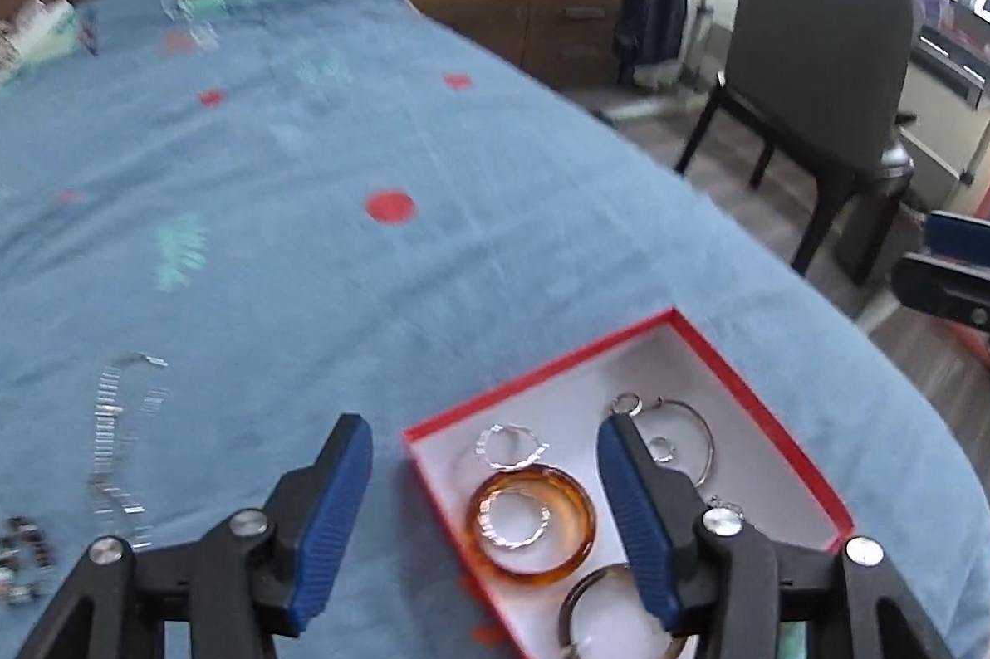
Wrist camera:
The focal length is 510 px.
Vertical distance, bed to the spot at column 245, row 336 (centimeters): 0.0
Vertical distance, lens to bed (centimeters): 28.3
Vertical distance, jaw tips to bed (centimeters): 16.5
